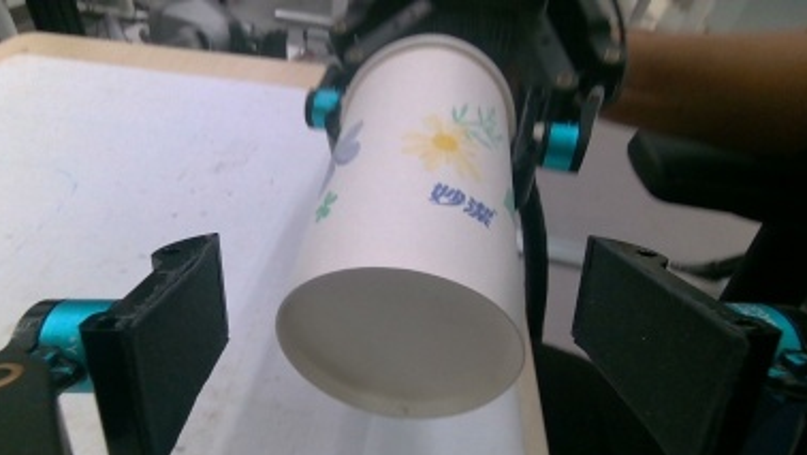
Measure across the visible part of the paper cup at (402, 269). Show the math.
Actual span ≈ 12.2 cm
Endpoints: (402, 41), (402, 415)
Span in the image = 415 - 41 = 374 px
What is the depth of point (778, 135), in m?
0.29
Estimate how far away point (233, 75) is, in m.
0.51
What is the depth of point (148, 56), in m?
0.54
